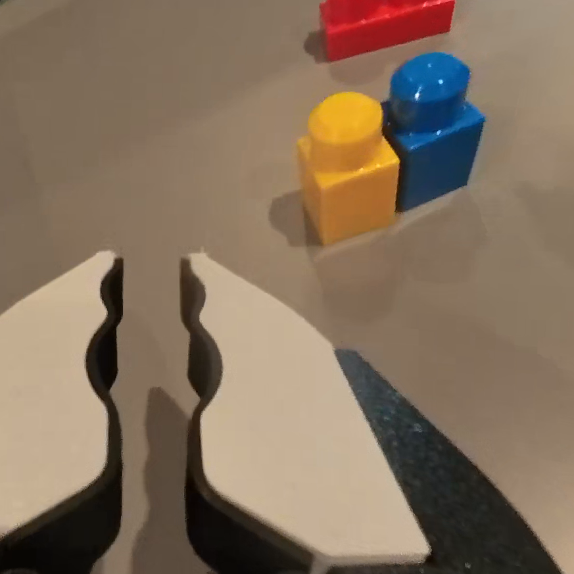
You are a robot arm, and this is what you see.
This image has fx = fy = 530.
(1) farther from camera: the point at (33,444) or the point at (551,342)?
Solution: The point at (551,342)
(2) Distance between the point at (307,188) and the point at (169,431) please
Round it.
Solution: 12cm
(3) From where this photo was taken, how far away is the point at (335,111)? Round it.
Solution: 22cm
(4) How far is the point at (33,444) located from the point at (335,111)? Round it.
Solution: 18cm
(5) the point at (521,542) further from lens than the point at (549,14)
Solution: No
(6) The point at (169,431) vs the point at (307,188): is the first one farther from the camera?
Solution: No
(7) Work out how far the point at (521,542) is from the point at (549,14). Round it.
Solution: 32cm
